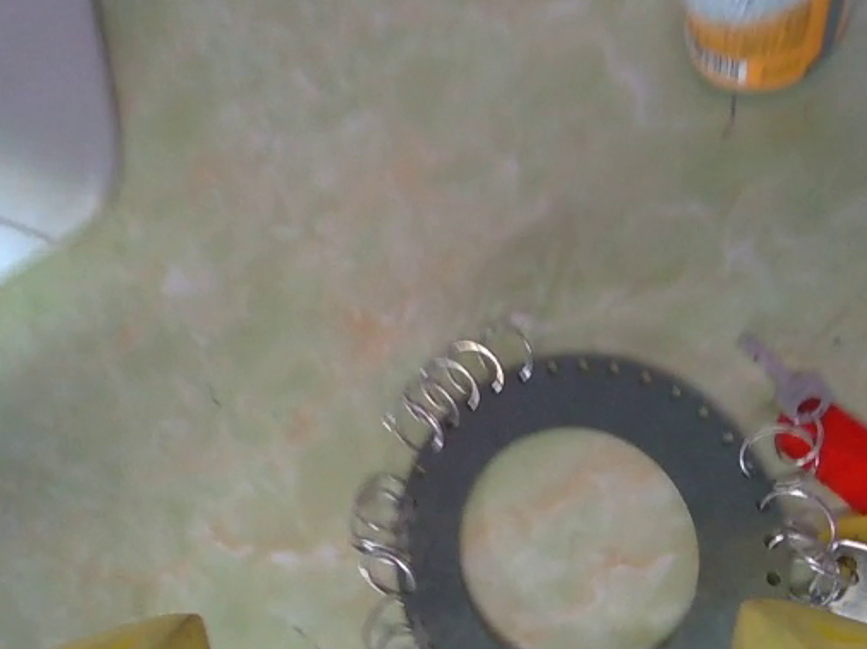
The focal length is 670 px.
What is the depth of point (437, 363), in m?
0.27
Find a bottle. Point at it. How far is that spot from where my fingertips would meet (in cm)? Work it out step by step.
Where the fingertips would meet: at (471, 639), depth ≈ 9.3 cm
Bottle: at (765, 24), depth ≈ 19.8 cm
Ahead = object depth − fingertip depth = 19.8 − 9.3 = 10.5 cm
Right of the fingertips ≈ 9.0 cm
Down from the fingertips ≈ -14.2 cm
Total distance = √(ahead² + right² + down²) = √(10.5² + 9.0² + (-14.2)²) = 19.8 cm
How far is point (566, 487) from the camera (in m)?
0.24
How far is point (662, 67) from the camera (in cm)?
25.1
